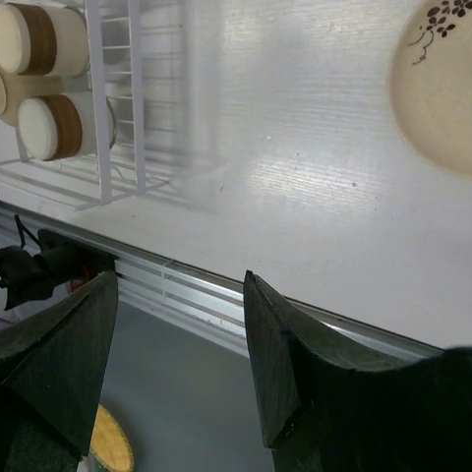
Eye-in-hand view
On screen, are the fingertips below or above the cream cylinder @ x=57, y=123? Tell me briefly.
The fingertips appear below the cream cylinder @ x=57, y=123 in the photo.
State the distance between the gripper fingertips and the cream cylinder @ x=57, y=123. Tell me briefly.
roughly 313mm
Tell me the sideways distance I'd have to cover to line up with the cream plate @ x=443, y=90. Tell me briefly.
192mm to the right or so.
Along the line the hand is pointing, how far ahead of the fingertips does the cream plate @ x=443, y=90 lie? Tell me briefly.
185mm forward.
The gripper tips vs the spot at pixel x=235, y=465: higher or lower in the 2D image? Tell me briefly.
In the 2D image, the gripper tips appear higher than the spot at pixel x=235, y=465.
